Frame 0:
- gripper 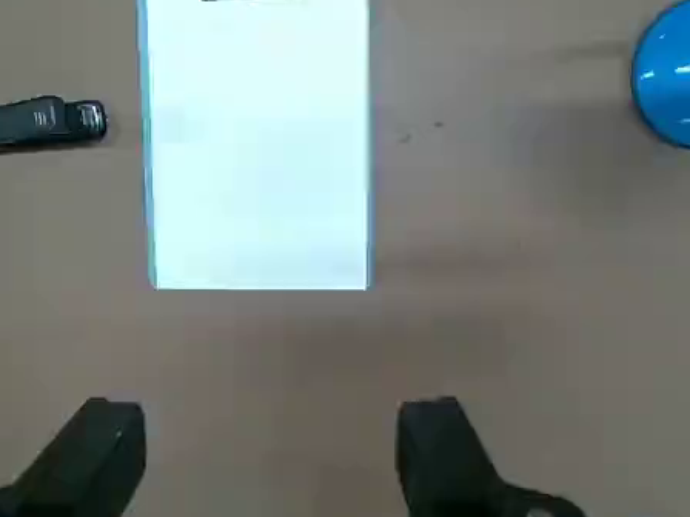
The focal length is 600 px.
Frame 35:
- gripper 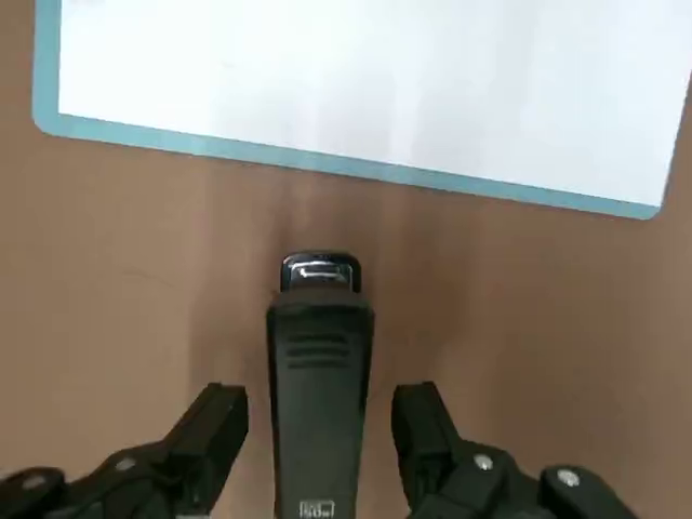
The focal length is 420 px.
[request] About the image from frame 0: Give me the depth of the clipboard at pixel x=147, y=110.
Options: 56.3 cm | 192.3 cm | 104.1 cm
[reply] 56.3 cm
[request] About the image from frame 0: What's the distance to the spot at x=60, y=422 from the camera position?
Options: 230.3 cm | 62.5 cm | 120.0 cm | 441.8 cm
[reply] 62.5 cm
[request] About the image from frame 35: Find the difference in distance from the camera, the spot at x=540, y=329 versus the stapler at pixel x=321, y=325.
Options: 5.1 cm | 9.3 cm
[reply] 9.3 cm
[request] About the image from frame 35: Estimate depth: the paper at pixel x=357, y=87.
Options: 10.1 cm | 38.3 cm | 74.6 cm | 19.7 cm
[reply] 19.7 cm
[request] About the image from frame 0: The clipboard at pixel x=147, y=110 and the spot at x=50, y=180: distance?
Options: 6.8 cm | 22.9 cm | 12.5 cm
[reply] 12.5 cm
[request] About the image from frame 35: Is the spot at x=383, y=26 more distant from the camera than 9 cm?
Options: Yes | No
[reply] Yes
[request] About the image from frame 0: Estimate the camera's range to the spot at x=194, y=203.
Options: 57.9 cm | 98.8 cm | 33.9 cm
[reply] 57.9 cm
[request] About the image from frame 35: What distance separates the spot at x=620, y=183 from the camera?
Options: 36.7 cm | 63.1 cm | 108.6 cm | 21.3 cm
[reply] 21.3 cm
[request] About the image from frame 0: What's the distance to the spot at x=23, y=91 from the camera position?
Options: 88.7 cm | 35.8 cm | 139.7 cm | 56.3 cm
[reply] 56.3 cm
